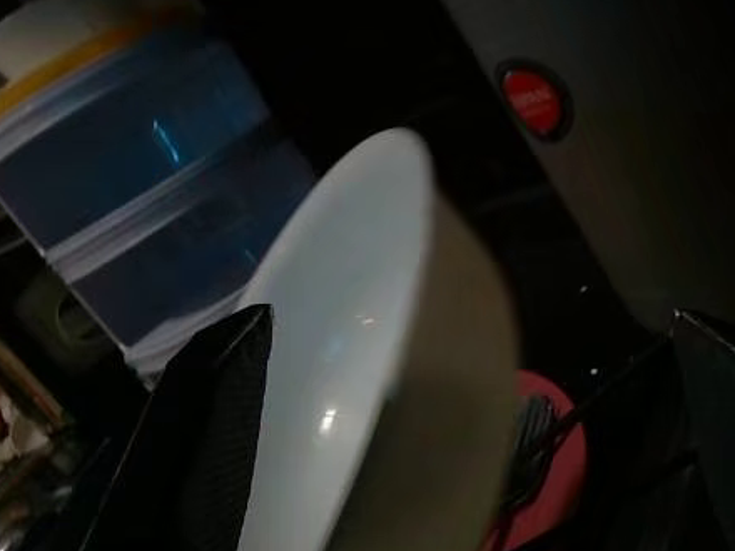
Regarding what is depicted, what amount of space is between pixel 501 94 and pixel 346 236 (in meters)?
0.144

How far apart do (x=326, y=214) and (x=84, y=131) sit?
32.0 cm

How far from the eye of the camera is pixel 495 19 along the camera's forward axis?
304mm

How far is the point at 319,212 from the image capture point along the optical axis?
257 millimetres

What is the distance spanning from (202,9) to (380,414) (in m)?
0.483

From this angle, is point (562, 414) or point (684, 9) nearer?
point (684, 9)

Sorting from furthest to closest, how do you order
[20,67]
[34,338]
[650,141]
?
1. [34,338]
2. [20,67]
3. [650,141]

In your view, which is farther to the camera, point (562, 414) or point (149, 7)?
point (149, 7)

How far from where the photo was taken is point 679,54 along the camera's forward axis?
11.13 inches

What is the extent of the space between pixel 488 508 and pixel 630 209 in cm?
22.4

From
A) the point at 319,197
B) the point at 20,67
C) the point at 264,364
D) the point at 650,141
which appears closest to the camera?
the point at 264,364

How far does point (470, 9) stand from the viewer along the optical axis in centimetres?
31.3

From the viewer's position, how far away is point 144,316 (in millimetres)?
592

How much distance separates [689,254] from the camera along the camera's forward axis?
0.328 meters

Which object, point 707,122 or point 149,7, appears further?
point 149,7

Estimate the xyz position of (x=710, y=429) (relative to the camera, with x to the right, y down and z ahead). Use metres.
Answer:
(0.049, 0.022, 0.094)

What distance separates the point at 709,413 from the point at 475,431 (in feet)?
0.187

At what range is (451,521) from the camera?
140 mm

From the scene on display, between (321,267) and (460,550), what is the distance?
0.132m

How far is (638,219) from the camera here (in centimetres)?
32.8

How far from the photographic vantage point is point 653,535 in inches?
11.76

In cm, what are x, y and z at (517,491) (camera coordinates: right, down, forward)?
(7.1, 10.1, 32.1)

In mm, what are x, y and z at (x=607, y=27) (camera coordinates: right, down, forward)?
(105, -108, 280)
